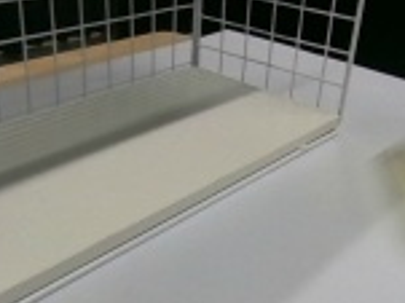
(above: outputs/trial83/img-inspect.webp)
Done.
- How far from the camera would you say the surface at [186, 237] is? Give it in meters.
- 0.327 metres
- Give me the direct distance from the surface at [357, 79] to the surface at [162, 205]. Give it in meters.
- 0.341 metres
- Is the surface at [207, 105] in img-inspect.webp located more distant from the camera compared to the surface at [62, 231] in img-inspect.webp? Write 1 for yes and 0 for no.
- 1
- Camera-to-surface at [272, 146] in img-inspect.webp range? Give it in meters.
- 0.407 metres
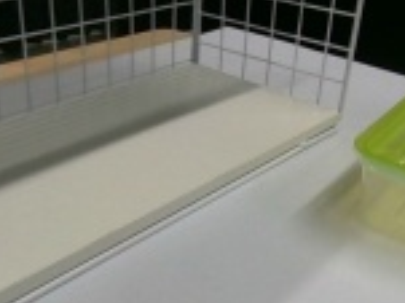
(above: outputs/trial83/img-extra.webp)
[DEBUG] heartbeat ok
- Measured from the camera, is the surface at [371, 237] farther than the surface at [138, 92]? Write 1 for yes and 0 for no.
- 0
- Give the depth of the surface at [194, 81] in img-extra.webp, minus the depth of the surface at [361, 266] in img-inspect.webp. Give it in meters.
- 0.196 metres
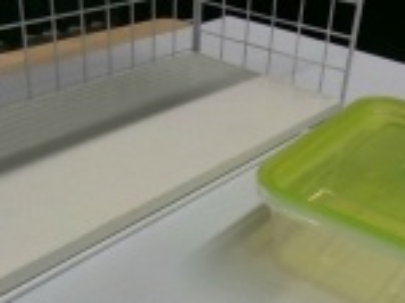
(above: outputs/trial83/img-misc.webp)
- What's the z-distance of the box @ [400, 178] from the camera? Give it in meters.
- 0.326 metres
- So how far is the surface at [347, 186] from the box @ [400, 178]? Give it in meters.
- 0.031 metres
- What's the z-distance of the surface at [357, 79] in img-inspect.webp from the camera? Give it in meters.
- 0.598 metres
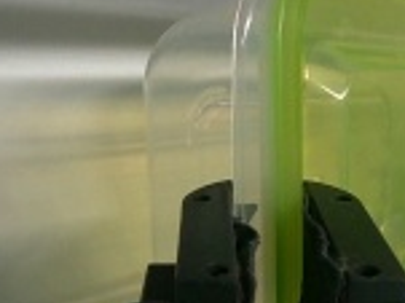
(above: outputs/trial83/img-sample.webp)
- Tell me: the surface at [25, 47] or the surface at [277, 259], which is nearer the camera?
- the surface at [277, 259]
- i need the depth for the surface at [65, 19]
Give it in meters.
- 0.194 metres
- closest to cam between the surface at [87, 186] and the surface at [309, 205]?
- the surface at [309, 205]
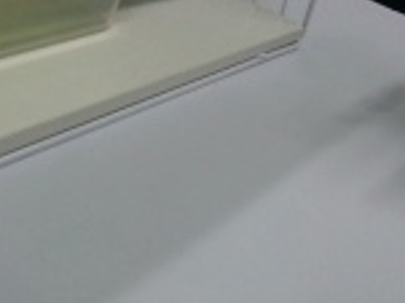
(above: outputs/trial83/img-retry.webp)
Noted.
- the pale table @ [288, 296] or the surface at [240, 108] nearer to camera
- the pale table @ [288, 296]
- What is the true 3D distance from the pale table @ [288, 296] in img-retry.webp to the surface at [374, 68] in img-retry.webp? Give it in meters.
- 0.265 metres
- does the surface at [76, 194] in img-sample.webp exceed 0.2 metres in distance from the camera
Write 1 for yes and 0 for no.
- 0
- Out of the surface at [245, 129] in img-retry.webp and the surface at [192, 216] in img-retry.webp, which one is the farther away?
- the surface at [245, 129] in img-retry.webp
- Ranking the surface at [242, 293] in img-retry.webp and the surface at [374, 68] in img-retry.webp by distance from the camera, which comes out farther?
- the surface at [374, 68] in img-retry.webp
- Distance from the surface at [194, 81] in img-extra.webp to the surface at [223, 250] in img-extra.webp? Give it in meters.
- 0.224 metres
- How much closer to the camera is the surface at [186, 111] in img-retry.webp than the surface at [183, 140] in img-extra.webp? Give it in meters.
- 0.070 metres
